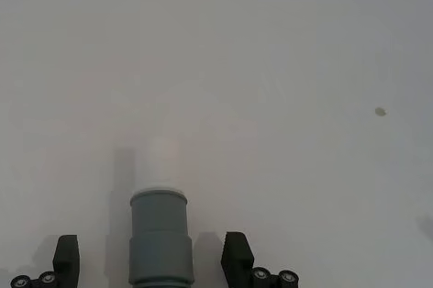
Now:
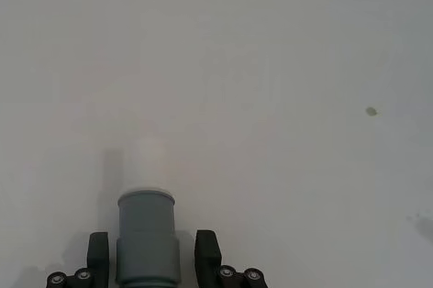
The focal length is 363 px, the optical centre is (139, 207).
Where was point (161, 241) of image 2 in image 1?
[170, 241]
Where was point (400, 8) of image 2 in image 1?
[403, 12]
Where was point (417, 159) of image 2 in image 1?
[421, 160]
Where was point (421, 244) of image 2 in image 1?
[426, 245]
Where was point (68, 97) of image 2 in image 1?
[75, 100]
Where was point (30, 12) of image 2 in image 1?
[37, 16]
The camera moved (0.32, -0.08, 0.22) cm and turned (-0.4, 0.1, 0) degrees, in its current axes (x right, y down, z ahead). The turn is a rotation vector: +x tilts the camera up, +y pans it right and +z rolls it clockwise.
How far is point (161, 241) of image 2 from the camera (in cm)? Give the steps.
In image 1: (170, 241)
Lens distortion: small
Corrected for the turn = (170, 241) rotated by (0.4, -0.1, 0) degrees = (169, 238)
Parallax in x = 169 − 161 = 8 px, too small to triangulate
Depth ≈ 15.1 cm
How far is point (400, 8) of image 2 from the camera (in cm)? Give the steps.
In image 1: (403, 12)
Lens distortion: small
Corrected for the turn = (403, 12) rotated by (0.4, -0.1, 0) degrees = (403, 9)
Parallax in x = 403 − 400 = 3 px, too small to triangulate
Depth ≈ 21.4 cm
